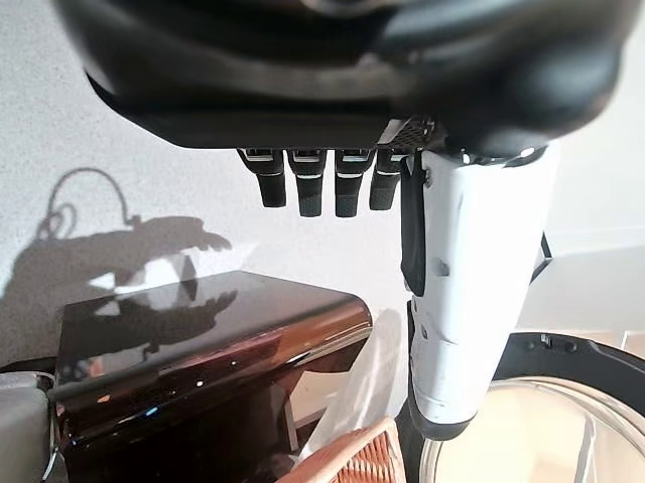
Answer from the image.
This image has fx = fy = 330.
1. Need to know if point (549,232) is further from the camera than point (118,394). Return a boolean.
True
2. How far does the camera sit from point (352,409) in centimetres? No need to be exact. Tell me briefly.
Its depth is about 77 cm.
3. Next: point (598,212) or point (7,295), which is closer to the camera? Tell me briefly.
Point (7,295) is closer to the camera.
4. How much distance lies between point (352,409) and point (198,252), point to point in centimetres? No need to be exact. Tell me briefly.
That's roughly 51 cm.
5. What's the spatial distance between point (549,232) and point (554,311) in centimetres? No need to be exact. Tell me briefly.
Estimated: 60 cm.
